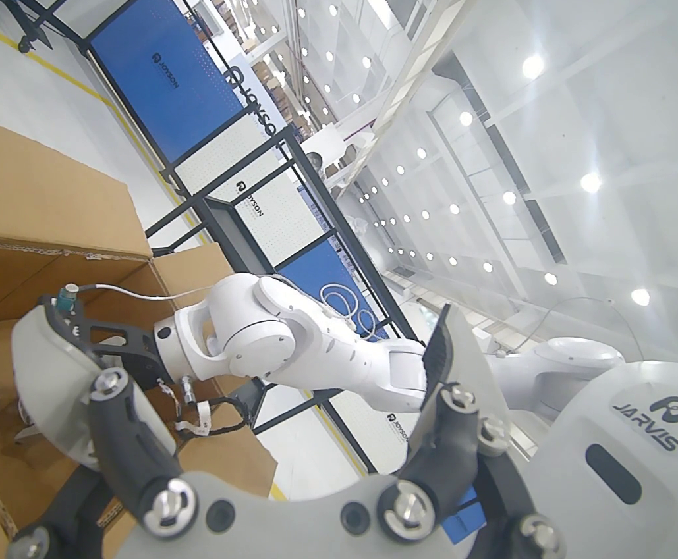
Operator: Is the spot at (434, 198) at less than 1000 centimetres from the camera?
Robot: yep
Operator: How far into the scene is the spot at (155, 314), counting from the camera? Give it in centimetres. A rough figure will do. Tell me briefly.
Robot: The distance between the lens and the spot at (155, 314) is 42 centimetres.
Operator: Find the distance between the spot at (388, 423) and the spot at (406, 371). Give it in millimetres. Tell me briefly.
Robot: A string stretched from the spot at (388, 423) to the spot at (406, 371) would measure 3198 millimetres.
